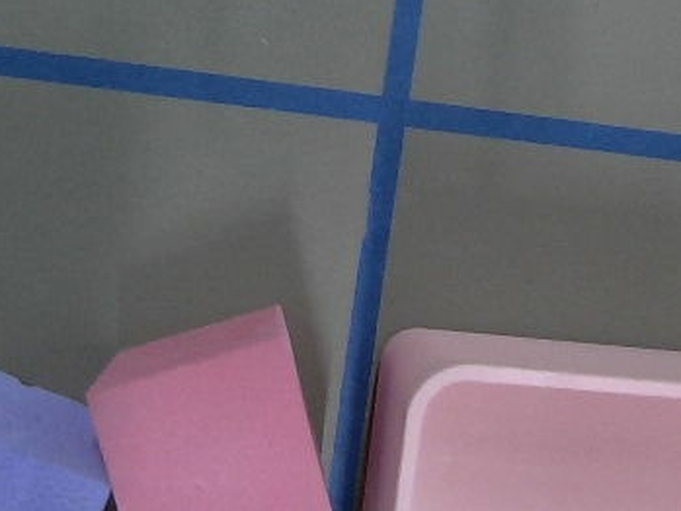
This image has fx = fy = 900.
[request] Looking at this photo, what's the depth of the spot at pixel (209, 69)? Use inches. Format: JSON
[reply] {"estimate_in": 12.5}
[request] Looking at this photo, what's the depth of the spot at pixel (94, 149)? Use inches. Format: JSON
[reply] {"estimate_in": 12.5}
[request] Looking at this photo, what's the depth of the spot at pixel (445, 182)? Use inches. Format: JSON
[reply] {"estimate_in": 13.1}
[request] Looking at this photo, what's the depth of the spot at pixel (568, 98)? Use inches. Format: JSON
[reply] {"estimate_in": 13.0}
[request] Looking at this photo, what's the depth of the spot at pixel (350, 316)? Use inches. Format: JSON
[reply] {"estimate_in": 13.2}
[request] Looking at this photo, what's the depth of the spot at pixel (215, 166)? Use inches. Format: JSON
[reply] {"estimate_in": 12.6}
